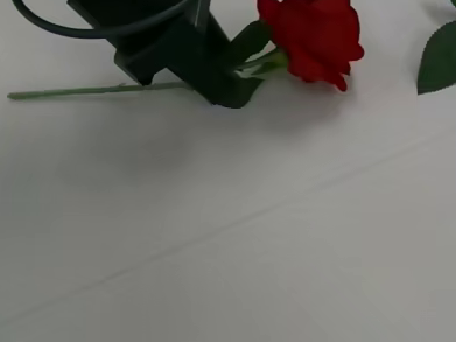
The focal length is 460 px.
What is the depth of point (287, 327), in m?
0.296
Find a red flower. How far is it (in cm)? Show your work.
Pixel: (323, 33)
Edges: (280, 46), (359, 32)
Span in pixels = √((359 − 280)² + (46 − 32)²) = 80 px
True span ≈ 6.2 cm
Distance = focal length × true span ÷ span in pixels = 460 × 6.2 ÷ 80 = 35.6 cm
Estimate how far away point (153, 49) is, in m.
0.293
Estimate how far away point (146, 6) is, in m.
0.279
